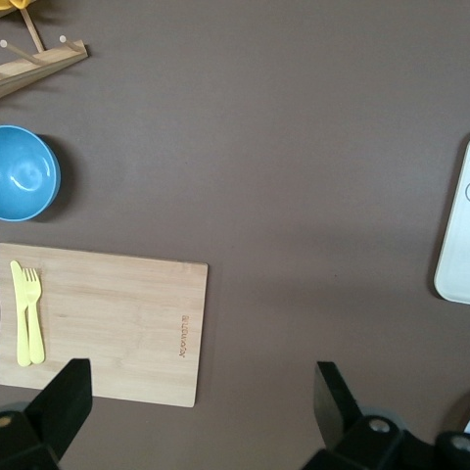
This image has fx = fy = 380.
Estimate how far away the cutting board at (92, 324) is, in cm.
61.4
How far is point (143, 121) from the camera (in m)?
0.575
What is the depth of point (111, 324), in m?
0.604
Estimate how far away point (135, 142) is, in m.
0.579
